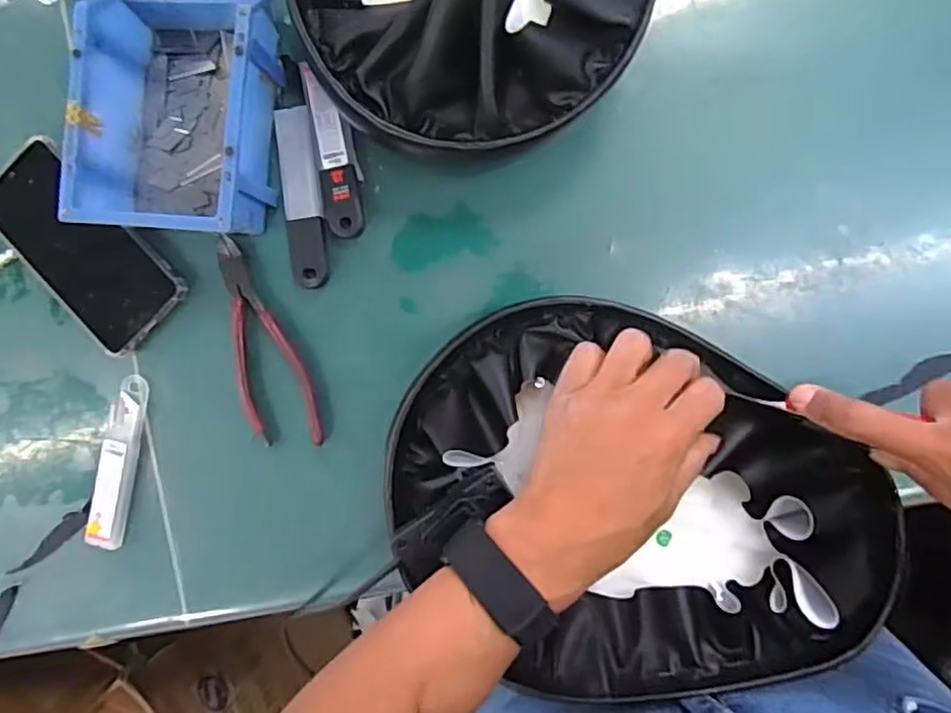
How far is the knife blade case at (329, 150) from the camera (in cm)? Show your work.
Opposite edges: (306, 63), (337, 237)
Physical span parallel to the image plane ≈ 12.6 cm
Span in pixels = sqrt((337 - 306)^2 + (237 - 63)^2) = 177 px
Focal length ≈ 650 px
Distance = focal length * physical span / span in pixels = 650 * 12.6 / 177 = 46.3 cm
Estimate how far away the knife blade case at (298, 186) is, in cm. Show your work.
Opposite edges: (292, 107), (311, 288)
Physical span parallel to the image plane ≈ 13.0 cm
Span in pixels = sqrt((311 - 292)^2 + (288 - 107)^2) = 182 px
Distance = focal length * physical span / span in pixels = 650 * 13.0 / 182 = 46.4 cm
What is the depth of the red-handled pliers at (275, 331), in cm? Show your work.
Opposite edges: (228, 235), (269, 442)
Physical span parallel to the image plane ≈ 15.2 cm
Span in pixels = sqrt((269 - 228)^2 + (442 - 235)^2) = 211 px
Distance = focal length * physical span / span in pixels = 650 * 15.2 / 211 = 46.8 cm
